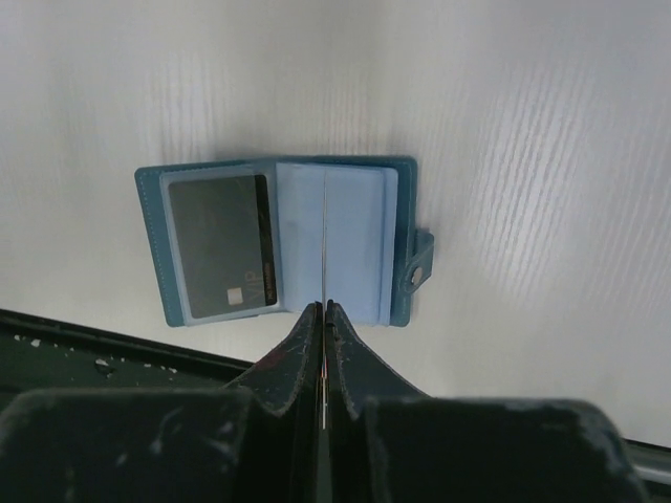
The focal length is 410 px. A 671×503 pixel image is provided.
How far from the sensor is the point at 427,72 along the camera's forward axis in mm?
210

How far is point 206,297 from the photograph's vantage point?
0.251m

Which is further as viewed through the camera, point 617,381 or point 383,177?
point 617,381

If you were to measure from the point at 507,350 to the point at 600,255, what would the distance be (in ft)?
0.256

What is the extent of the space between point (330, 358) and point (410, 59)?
174mm

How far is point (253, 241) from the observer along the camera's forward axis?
0.248 m

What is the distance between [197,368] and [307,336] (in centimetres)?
24.4

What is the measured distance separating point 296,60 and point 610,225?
0.191 metres

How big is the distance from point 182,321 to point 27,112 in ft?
0.569

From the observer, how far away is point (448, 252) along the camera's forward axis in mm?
242

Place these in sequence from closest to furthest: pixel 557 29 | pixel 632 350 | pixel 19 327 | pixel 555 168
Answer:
pixel 557 29 → pixel 555 168 → pixel 632 350 → pixel 19 327

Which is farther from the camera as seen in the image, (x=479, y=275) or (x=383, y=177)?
(x=479, y=275)

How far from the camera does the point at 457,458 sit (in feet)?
0.100

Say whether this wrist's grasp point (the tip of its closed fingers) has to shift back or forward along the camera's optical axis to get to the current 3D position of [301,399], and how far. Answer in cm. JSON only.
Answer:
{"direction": "back", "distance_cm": 8.3}

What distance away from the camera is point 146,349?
32.4 centimetres

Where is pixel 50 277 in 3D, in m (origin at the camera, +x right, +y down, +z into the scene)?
(-0.222, 0.017, 0.317)

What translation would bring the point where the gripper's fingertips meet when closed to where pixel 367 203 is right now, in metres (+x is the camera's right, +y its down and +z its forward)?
(0.022, -0.049, 0.082)

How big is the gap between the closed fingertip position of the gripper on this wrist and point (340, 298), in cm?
10.8

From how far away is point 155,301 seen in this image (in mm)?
303

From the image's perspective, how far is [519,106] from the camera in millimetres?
206

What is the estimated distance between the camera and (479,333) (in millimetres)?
257

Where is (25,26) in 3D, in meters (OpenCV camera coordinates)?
(-0.188, -0.138, 0.247)

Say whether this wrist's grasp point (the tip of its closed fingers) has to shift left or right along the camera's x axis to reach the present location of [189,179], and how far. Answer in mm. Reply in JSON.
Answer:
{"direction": "left", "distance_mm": 76}

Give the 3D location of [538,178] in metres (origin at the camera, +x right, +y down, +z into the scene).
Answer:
(0.108, -0.040, 0.216)

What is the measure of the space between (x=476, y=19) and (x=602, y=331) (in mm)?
187

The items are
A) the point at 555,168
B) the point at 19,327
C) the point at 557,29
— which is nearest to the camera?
the point at 557,29
